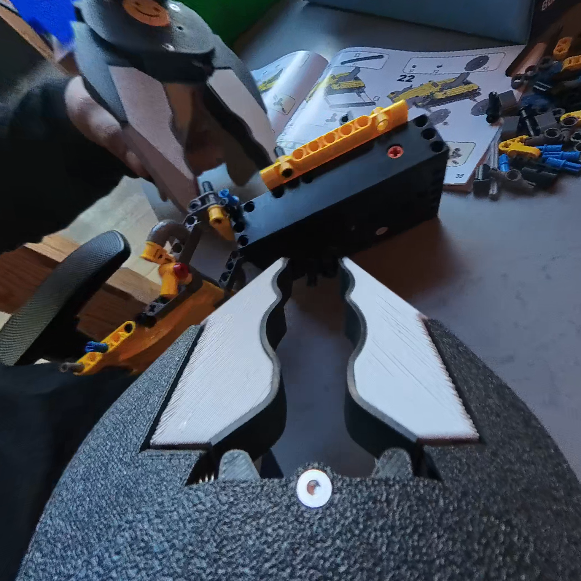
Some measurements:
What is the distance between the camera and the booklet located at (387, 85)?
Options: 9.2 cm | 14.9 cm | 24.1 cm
24.1 cm

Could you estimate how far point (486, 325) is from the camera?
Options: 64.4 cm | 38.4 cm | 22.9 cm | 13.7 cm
13.7 cm

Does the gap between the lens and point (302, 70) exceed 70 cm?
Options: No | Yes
No

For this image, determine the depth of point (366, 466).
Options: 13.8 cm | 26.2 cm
13.8 cm

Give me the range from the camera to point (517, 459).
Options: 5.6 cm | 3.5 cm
5.6 cm

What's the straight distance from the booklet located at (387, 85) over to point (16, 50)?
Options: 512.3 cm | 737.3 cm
737.3 cm

